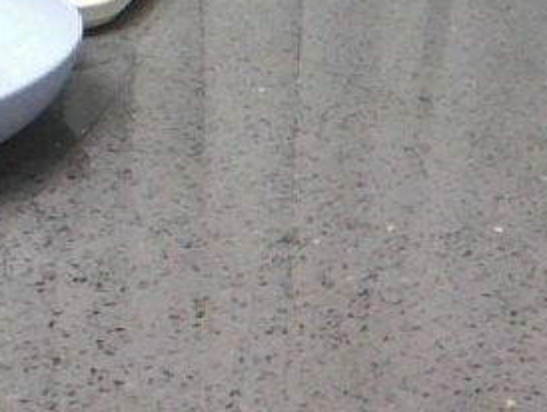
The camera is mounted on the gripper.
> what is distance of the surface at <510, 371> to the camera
9.6in.
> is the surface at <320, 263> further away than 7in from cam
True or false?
True.
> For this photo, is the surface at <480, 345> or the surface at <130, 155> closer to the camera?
The surface at <480, 345>.
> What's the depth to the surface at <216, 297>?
10.7in.
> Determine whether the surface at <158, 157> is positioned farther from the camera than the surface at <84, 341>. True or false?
True.
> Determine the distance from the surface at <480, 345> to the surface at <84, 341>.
4.0in.
